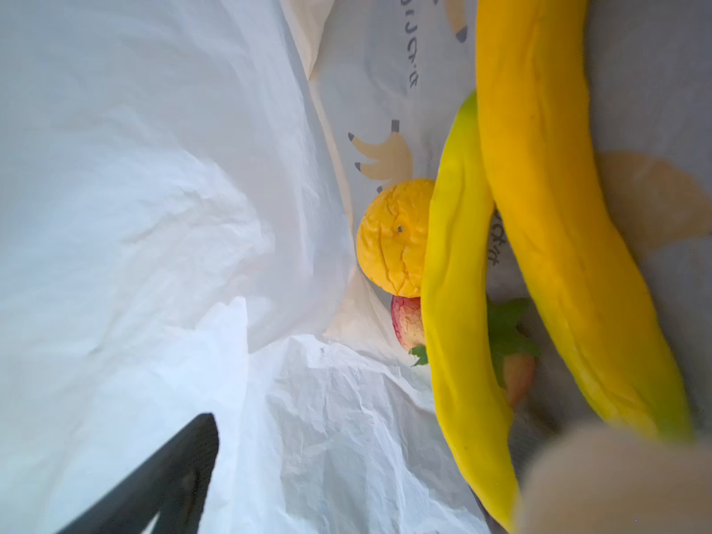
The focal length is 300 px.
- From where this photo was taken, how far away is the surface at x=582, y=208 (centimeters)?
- Maybe 9.2 cm.
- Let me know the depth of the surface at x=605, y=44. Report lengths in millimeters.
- Its depth is about 87 mm.
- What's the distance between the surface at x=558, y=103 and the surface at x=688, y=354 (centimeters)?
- ~8.3 cm
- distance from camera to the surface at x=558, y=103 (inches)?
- Looks like 3.5 in.
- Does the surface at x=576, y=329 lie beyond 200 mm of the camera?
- no
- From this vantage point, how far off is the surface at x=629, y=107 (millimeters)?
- The depth is 86 mm.
